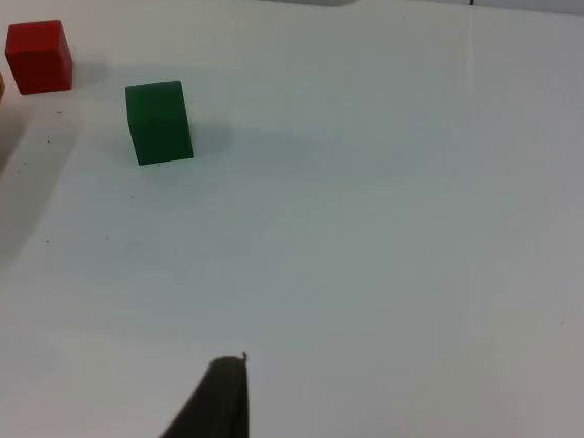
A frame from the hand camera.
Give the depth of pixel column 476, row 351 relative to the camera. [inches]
17.2 inches
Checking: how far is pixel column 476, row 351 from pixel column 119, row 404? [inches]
9.5 inches
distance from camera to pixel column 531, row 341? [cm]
44.3 centimeters
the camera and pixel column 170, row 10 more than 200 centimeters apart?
no
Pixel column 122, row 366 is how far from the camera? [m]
0.425 meters
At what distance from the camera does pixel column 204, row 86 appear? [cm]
62.7 centimeters
